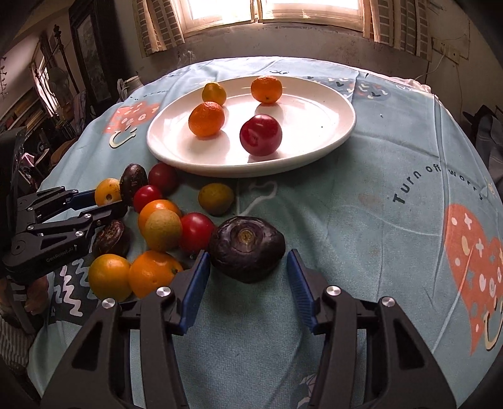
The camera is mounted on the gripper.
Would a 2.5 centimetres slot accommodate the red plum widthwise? nope
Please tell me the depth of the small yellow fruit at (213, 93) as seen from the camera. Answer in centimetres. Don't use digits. twenty-five centimetres
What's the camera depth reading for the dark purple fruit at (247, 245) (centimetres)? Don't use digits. eleven centimetres
